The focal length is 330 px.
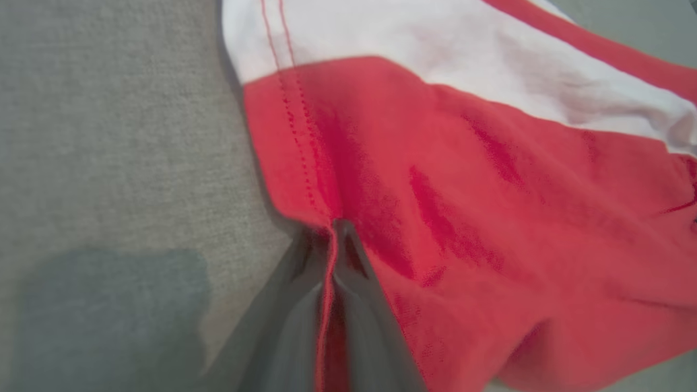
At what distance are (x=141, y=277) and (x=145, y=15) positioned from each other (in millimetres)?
77

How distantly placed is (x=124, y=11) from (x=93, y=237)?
0.218ft

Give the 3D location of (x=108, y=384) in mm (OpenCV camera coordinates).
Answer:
(-57, 45, 73)

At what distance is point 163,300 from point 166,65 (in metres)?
0.067

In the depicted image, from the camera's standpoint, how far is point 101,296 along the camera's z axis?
75 millimetres

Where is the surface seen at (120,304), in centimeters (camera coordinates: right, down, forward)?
(-5.6, 2.7, 7.7)

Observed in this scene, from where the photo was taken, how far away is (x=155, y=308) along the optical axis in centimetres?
8.1

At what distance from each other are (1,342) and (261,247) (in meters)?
0.062

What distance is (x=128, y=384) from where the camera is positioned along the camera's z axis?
0.075 m

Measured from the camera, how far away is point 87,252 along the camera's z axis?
0.076 meters

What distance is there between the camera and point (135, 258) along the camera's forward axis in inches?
3.17

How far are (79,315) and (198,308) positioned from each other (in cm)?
2.7

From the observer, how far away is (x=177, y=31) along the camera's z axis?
9.9cm

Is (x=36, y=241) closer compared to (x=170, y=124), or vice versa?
(x=36, y=241)

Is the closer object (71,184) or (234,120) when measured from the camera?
(71,184)

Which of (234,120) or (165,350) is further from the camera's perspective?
(234,120)

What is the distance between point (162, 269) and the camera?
0.273 feet

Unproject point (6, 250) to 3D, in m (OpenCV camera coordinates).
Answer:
(-0.077, 0.012, 0.068)

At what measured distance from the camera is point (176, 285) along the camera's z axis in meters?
0.084

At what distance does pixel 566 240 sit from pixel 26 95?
0.211m

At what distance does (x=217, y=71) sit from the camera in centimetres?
10.2
